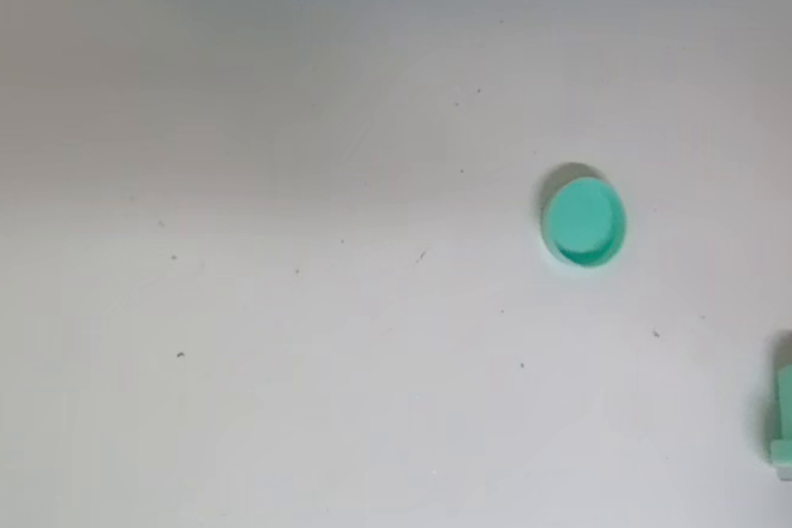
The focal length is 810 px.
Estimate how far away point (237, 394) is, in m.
0.232
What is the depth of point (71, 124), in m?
0.224
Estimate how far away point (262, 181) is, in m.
0.236
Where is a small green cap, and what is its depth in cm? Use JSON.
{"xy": [586, 210], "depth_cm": 25.7}
